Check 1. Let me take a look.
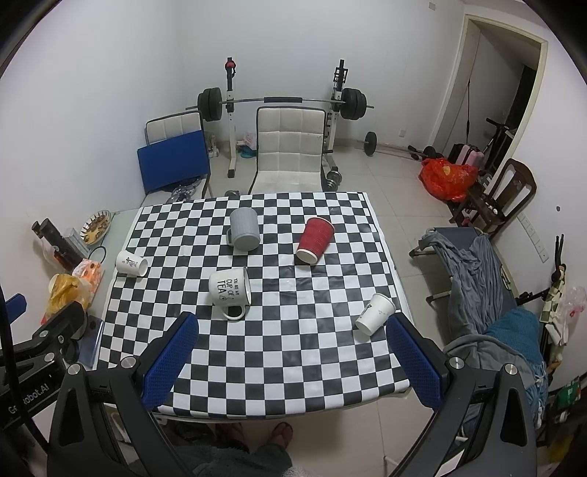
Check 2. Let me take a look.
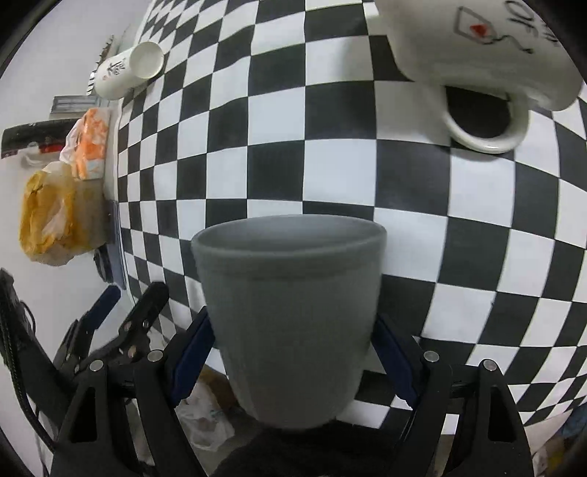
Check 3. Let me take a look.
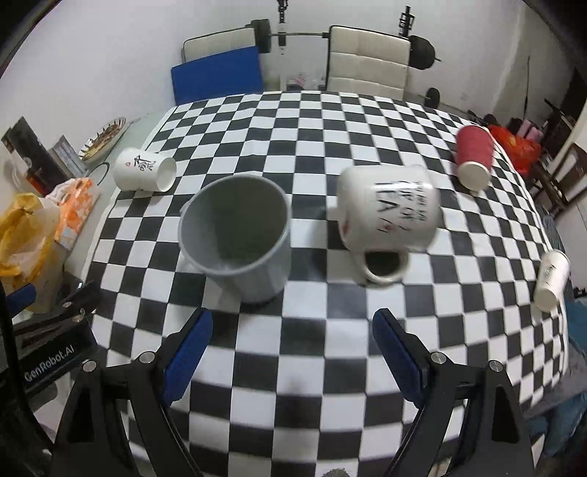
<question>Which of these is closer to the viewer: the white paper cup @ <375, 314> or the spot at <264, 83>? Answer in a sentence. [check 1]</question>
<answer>Of the white paper cup @ <375, 314> and the spot at <264, 83>, nearest the camera position is the white paper cup @ <375, 314>.</answer>
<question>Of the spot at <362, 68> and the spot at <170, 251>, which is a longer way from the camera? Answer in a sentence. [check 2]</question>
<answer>Of the spot at <362, 68> and the spot at <170, 251>, the more distant from the viewpoint is the spot at <170, 251>.</answer>
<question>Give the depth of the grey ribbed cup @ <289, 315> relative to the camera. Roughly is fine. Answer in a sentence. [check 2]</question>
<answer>The range from the camera to the grey ribbed cup @ <289, 315> is 3 in.</answer>
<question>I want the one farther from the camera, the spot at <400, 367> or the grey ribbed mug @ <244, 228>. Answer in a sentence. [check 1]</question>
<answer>Of the spot at <400, 367> and the grey ribbed mug @ <244, 228>, the one with the larger depth is the grey ribbed mug @ <244, 228>.</answer>
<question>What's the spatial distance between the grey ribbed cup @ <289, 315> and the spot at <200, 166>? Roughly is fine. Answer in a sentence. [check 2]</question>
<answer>The direct distance between the grey ribbed cup @ <289, 315> and the spot at <200, 166> works out to 6 in.</answer>
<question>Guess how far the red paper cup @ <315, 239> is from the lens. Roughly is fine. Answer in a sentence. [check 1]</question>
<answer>The red paper cup @ <315, 239> lies at roughly 24 in from the camera.</answer>
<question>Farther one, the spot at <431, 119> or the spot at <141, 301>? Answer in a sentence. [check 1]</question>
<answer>Between the spot at <431, 119> and the spot at <141, 301>, the one lying at greater depth is the spot at <431, 119>.</answer>
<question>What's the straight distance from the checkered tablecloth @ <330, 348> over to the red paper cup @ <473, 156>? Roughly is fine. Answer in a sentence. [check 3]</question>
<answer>Measured in 3D, the distance from the checkered tablecloth @ <330, 348> to the red paper cup @ <473, 156> is 14 in.</answer>
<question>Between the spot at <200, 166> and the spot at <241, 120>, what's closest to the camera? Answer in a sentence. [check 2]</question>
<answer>Of the spot at <200, 166> and the spot at <241, 120>, the one in front from the camera's view is the spot at <241, 120>.</answer>
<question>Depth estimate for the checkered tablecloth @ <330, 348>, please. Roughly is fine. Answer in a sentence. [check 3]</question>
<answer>From the lens, the checkered tablecloth @ <330, 348> is about 8 in away.</answer>
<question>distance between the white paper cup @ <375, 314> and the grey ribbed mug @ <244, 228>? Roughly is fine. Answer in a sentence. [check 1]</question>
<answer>In the real scene, the white paper cup @ <375, 314> and the grey ribbed mug @ <244, 228> are separated by 16 in, point to point.</answer>
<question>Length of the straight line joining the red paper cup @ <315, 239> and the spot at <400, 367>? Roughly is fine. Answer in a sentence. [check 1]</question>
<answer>The red paper cup @ <315, 239> and the spot at <400, 367> sit about 16 in from each other.</answer>
